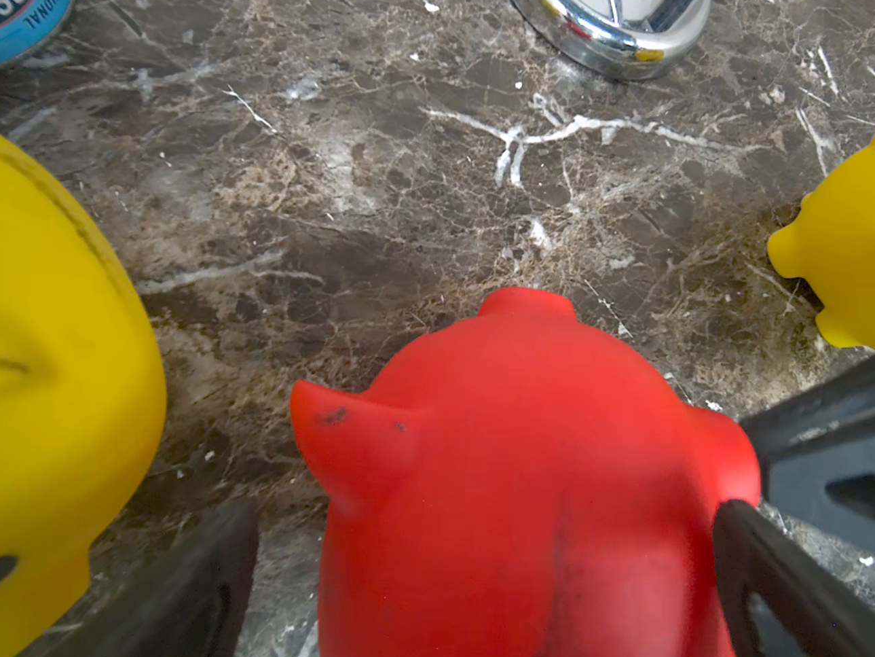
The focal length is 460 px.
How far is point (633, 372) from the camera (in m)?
0.106
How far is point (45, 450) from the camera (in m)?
0.078
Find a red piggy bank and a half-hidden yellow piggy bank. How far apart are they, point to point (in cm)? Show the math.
Red piggy bank: pixel (520, 471), depth ≈ 8.9 cm
Half-hidden yellow piggy bank: pixel (0, 383), depth ≈ 7.0 cm
Offset across the image ≈ 8.4 cm
Depth offset = 8.9 - 7.0 = 1.9 cm
Total distance = √(offset across the image² + depth offset²) = √(8.4² + 1.9²) = 8.6 cm
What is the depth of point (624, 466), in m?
0.091
